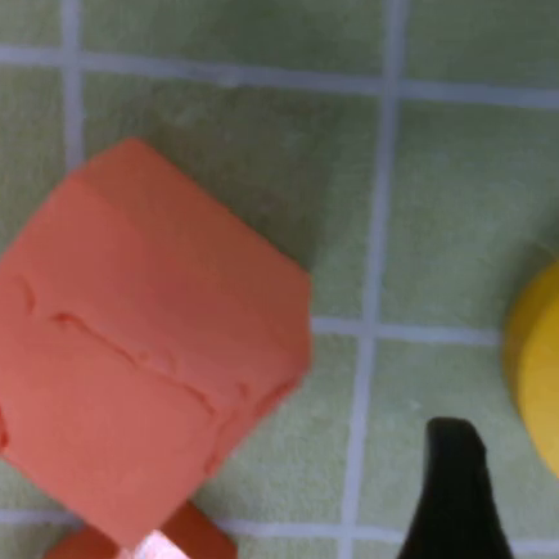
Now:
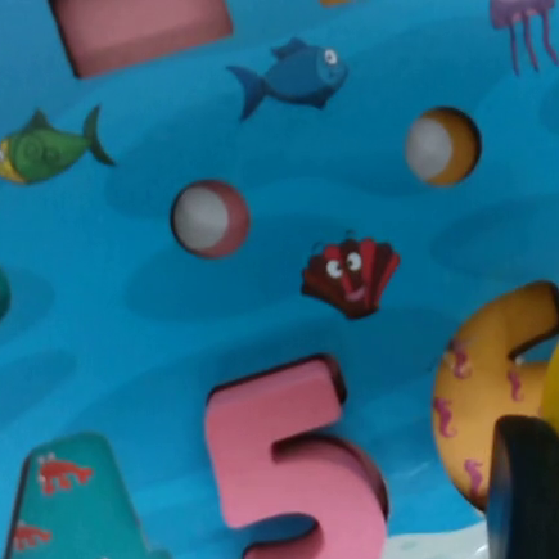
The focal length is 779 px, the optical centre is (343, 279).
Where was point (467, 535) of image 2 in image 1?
out of view
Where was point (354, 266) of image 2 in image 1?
out of view
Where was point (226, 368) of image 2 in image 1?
out of view
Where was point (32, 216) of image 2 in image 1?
out of view
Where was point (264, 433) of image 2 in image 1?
out of view
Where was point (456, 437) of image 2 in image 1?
out of view
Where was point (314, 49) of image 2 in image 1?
out of view
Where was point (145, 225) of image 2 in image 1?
out of view
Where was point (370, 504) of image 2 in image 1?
out of view
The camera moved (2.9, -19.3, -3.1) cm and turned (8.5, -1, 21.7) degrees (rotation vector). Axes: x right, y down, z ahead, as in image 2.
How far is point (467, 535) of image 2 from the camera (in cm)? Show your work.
In image 1: out of view, so can't triangulate
Depth by eye ≈ 13.3 cm
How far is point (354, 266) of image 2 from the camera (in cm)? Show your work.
In image 1: out of view, so can't triangulate
Depth by eye ≈ 12.5 cm
